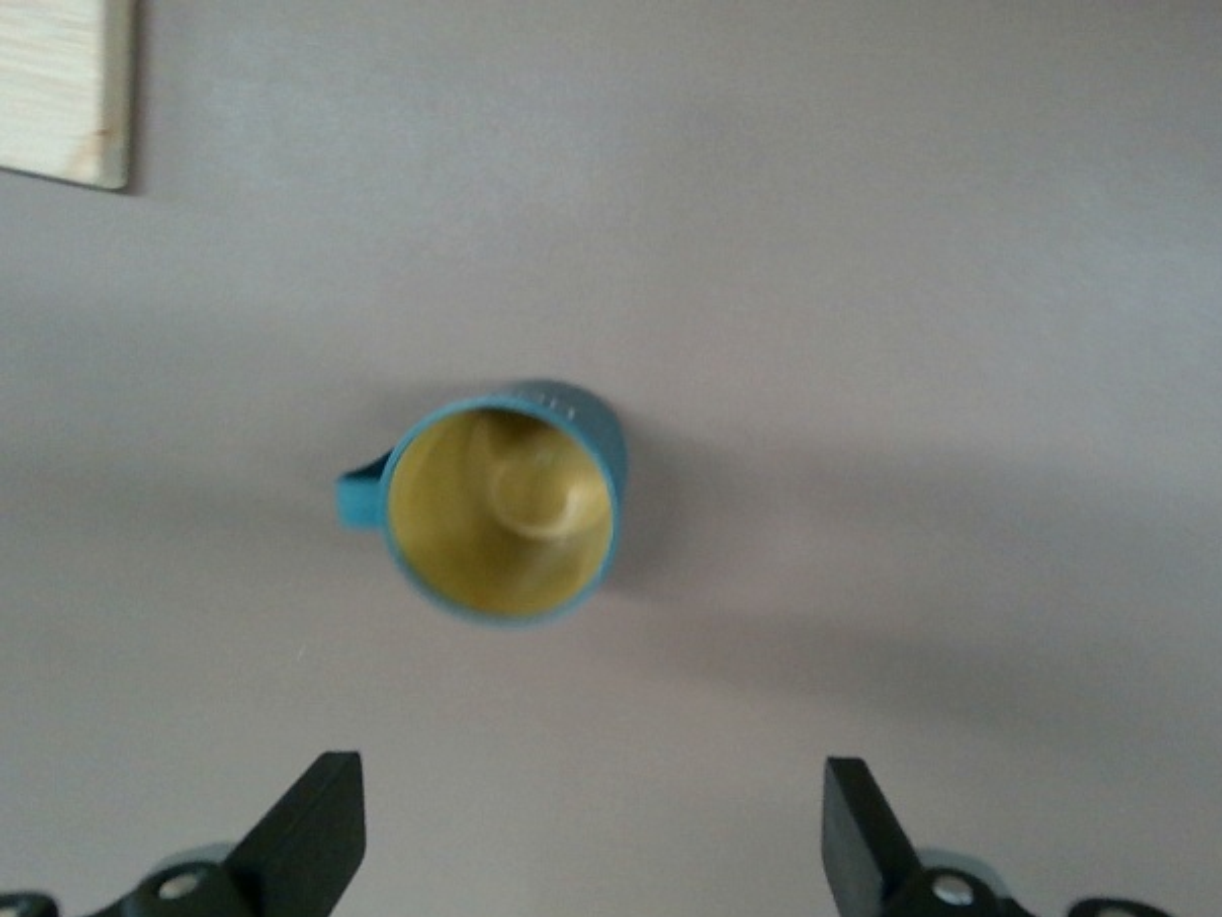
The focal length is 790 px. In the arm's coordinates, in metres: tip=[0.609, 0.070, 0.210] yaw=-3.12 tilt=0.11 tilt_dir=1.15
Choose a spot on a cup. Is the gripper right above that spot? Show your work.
Cup: at (496, 496)
Spot straight below the gripper: (645, 521)
Error right in the image: about -0.069 m
Error up in the image: about 0.013 m
Image right, in the arm's axes = (cos(yaw), sin(yaw)) = (cos(-3.12), sin(-3.12)) = (-1.000, -0.022)
Image up, in the arm's axes = (-sin(yaw), cos(yaw)) = (0.022, -1.000)
Move = error right * image right + error up * image up = -0.069 * (-1.000, -0.022) + 0.013 * (0.022, -1.000) = (0.069, -0.011) m
Goal = tip + move = (0.609, 0.070) + (0.069, -0.011) = (0.678, 0.059) m
Distance to move = sqrt(0.069^2 + (-0.011)^2) = 0.070 m
Lined up (within 0.02 m)? 0.070 >= 0.02, so no
